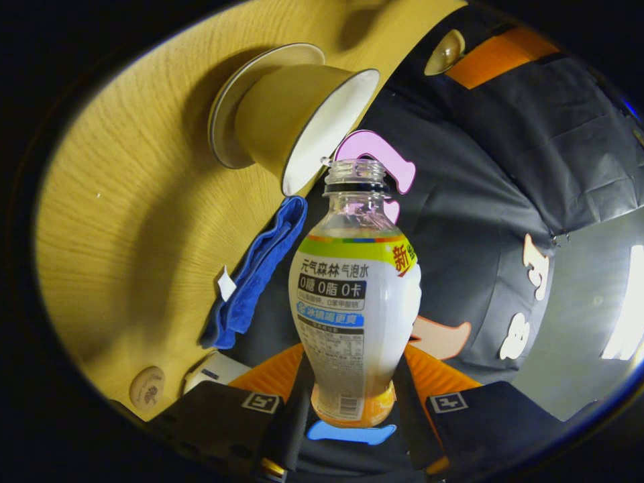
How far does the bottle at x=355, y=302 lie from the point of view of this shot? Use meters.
It's roughly 0.073 m from the lens.

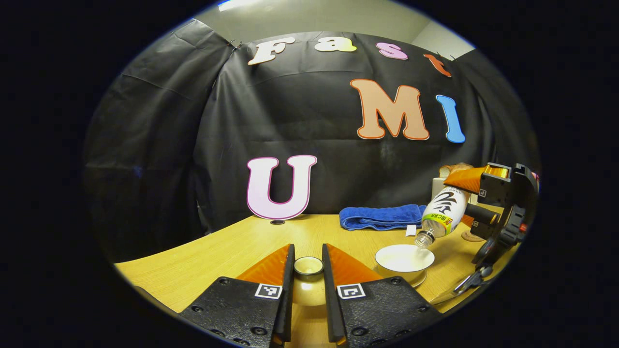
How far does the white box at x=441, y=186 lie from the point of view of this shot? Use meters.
It's roughly 0.486 m from the lens.

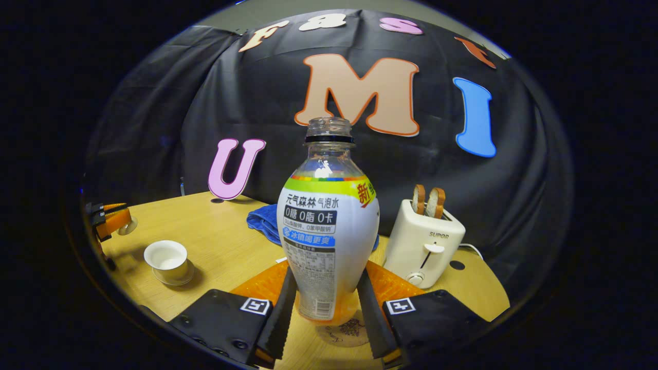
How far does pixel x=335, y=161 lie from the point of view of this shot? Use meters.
It's roughly 0.086 m from the lens.

